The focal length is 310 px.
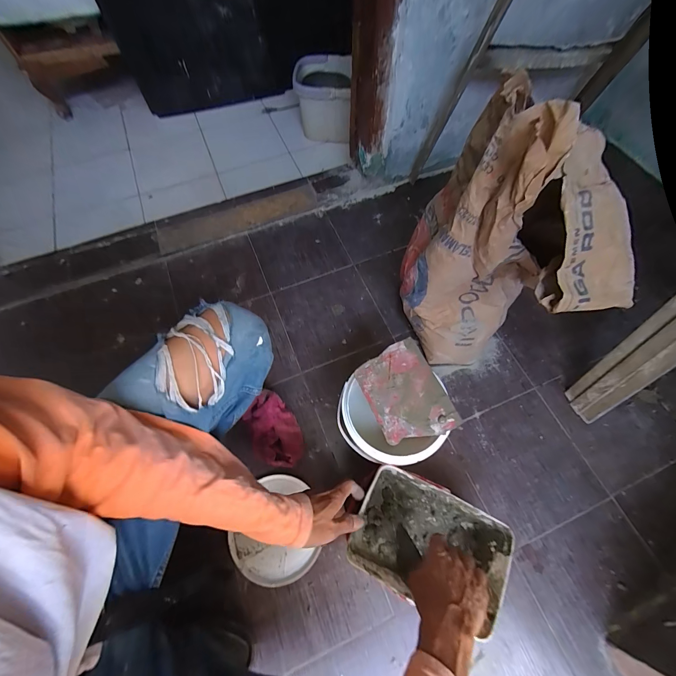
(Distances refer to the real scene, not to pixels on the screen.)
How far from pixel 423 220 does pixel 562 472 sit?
0.603 meters

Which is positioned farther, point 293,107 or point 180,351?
point 293,107

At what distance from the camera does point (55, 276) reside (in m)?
0.878

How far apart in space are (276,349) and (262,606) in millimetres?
507

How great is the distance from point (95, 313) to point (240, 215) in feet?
1.643

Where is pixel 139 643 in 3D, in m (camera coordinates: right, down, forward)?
(-0.213, 0.327, 0.331)

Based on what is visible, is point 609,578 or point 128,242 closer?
point 609,578

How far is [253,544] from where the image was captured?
60.3 centimetres

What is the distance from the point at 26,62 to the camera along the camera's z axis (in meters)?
1.250

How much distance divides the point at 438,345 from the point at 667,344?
370mm

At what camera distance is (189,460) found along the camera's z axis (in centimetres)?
35.2

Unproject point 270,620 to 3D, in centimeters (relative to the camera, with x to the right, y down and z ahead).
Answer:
(-12.3, 51.3, 56.3)

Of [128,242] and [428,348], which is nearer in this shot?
[428,348]

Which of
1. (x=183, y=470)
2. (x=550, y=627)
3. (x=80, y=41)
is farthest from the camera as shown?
(x=80, y=41)

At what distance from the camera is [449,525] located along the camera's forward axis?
61.6cm

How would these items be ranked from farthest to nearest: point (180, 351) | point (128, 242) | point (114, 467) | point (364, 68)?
point (128, 242), point (364, 68), point (180, 351), point (114, 467)

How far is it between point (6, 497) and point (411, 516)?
2.006 ft

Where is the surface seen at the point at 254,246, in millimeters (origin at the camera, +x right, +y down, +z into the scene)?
(-248, -271, 918)

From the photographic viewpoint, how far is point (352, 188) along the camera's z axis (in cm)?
100.5

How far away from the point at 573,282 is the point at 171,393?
21.17 inches

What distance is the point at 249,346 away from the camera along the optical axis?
460 millimetres

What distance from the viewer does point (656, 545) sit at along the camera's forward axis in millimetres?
600

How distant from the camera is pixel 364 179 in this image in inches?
39.23
